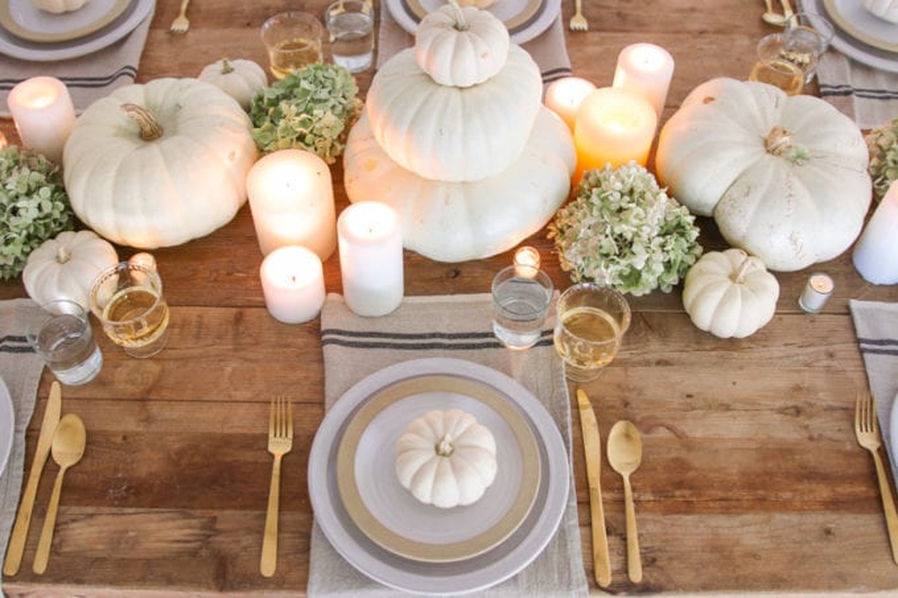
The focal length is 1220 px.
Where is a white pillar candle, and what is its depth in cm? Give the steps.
Pixel: (371, 258)
Edge pixels: (366, 202), (375, 316)
Span in the image = √((375 - 366)² + (316 - 202)²) = 114 px
Real span ≈ 13.2 cm
Depth = focal length × real span / span in the image = 1220 × 13.2 / 114 = 141.3 cm
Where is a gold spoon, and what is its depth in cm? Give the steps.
Pixel: (625, 467)
Edge pixels: (622, 421), (635, 582)
Span in the image = √((635 - 622)² + (582 - 421)²) = 162 px
Real span ≈ 18.1 cm
Depth = focal length × real span / span in the image = 1220 × 18.1 / 162 = 136.3 cm
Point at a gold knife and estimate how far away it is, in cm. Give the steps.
Pixel: (596, 489)
Edge pixels: (583, 391), (604, 586)
Span in the image = √((604 - 583)² + (586 - 391)²) = 196 px
Real span ≈ 21.5 cm
Depth = focal length × real span / span in the image = 1220 × 21.5 / 196 = 133.8 cm
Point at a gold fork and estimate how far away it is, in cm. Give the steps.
Pixel: (274, 491)
Edge pixels: (267, 576), (283, 398)
Span in the image = √((283 - 267)² + (576 - 398)²) = 179 px
Real span ≈ 20.1 cm
Depth = focal length × real span / span in the image = 1220 × 20.1 / 179 = 137.0 cm
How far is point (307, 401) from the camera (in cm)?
141.4
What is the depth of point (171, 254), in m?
1.550
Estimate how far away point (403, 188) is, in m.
1.496
